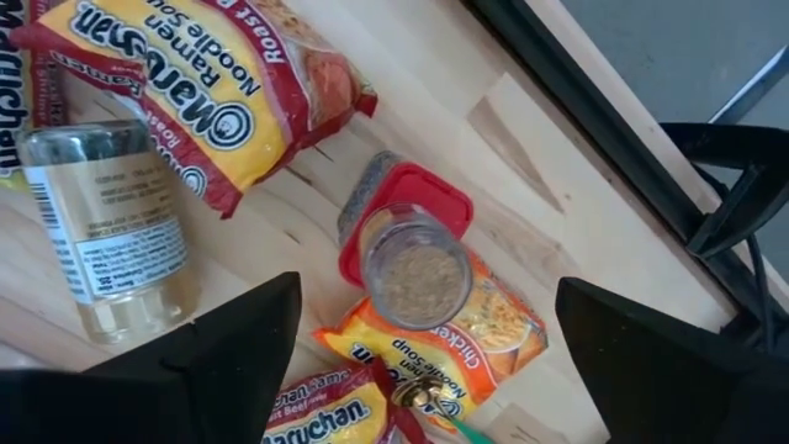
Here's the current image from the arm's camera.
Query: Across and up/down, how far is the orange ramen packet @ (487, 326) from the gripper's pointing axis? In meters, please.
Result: right: 0.053m, then down: 0.107m
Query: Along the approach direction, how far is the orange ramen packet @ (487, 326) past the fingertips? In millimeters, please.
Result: 137mm
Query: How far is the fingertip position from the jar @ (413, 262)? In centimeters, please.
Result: 3.1cm
